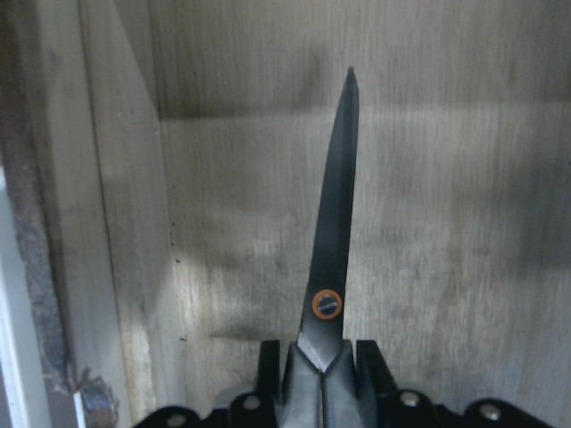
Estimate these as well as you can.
Of the two, the spot at pixel (95, 333) and the spot at pixel (417, 364), which one is farther back?
(A) the spot at pixel (95, 333)
(B) the spot at pixel (417, 364)
=> B
Distance of the spot at pixel (424, 144) from the lens?
(A) 318 millimeters
(B) 89 millimeters
(C) 168 millimeters
(D) 601 millimeters
=> C
Can you tell how far the spot at pixel (437, 200) is from the camera?
(A) 173 millimeters
(B) 84 millimeters
(C) 356 millimeters
(D) 41 millimeters
=> A
Of the spot at pixel (41, 319) and the spot at pixel (151, 306), is the latter farther from the camera?
(A) No
(B) Yes
=> B
distance from camera to the spot at pixel (14, 221)?
(A) 110 millimeters
(B) 72 millimeters
(C) 168 millimeters
=> A
